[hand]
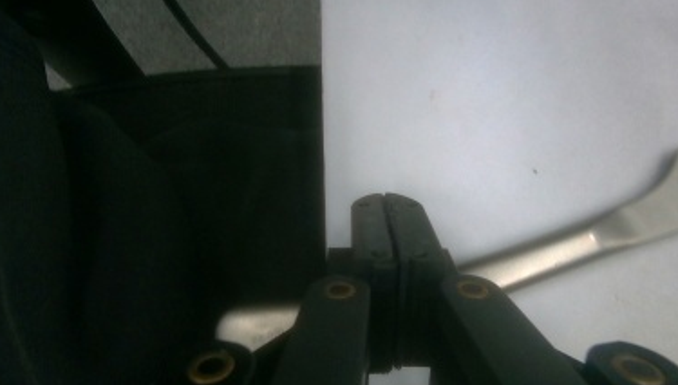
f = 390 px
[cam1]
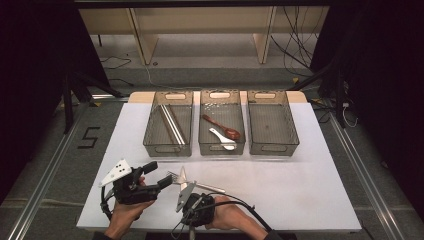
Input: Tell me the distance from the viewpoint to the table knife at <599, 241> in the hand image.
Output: 105 millimetres
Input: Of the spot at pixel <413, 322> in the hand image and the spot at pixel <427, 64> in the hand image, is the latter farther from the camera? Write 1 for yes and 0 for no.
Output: 1
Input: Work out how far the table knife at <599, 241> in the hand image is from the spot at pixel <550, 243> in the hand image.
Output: 13 millimetres
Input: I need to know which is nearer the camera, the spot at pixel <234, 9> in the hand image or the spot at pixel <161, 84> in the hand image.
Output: The spot at pixel <161, 84> in the hand image
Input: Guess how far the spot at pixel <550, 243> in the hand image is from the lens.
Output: 107 millimetres
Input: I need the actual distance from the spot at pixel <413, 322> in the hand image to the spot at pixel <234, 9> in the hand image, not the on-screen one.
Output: 835 millimetres
